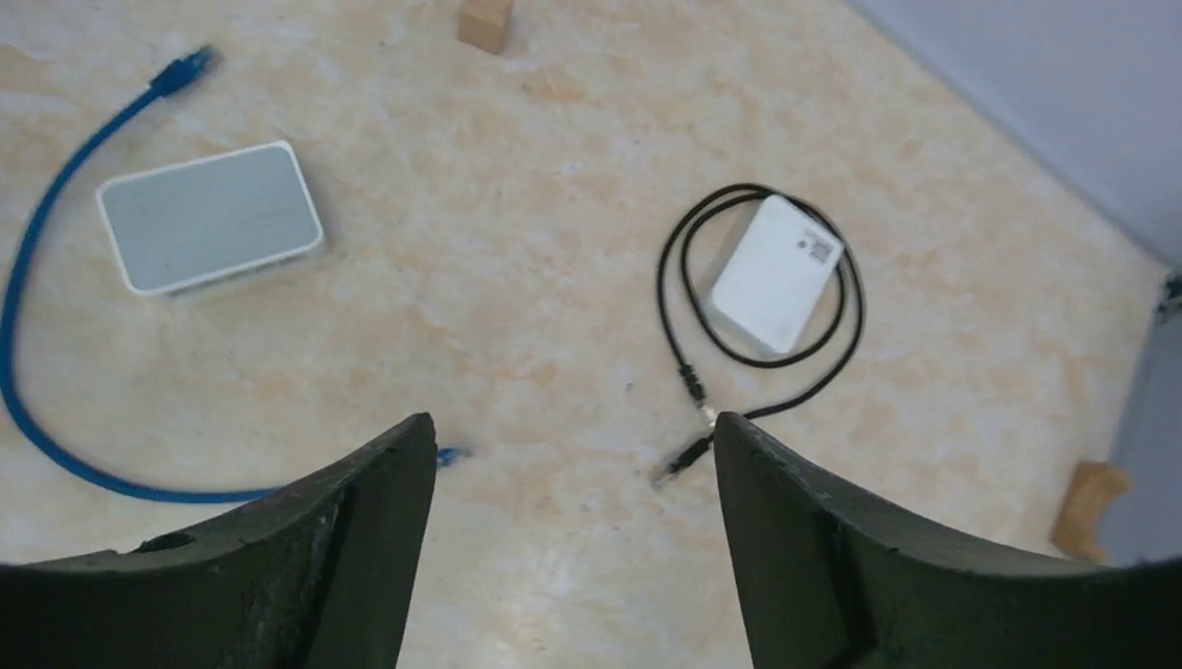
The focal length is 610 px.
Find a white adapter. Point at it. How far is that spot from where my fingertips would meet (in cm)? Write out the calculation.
Where the fingertips would meet: pixel (575, 422), depth ≈ 14.9 cm
White adapter: pixel (777, 271), depth ≈ 42.5 cm
Ahead = object depth - fingertip depth = 42.5 - 14.9 = 27.6 cm
Right of the fingertips ≈ 13.5 cm
Down from the fingertips ≈ -6.8 cm
Distance = √(ahead² + right² + down²) = √(27.6² + 13.5² + (-6.8)²) = 31.5 cm
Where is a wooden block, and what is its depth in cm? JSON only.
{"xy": [1101, 481], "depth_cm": 47.2}
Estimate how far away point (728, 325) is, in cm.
41.9
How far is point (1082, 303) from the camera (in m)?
0.527
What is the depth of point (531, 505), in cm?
37.0
